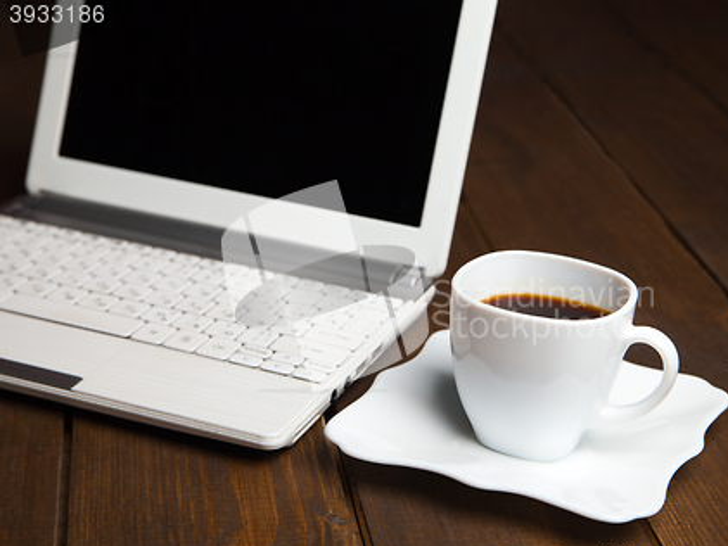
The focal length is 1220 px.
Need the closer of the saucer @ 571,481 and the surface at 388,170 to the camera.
the saucer @ 571,481
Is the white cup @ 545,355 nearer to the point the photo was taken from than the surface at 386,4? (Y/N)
Y
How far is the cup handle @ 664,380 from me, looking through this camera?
49.2cm
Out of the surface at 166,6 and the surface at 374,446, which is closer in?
the surface at 374,446
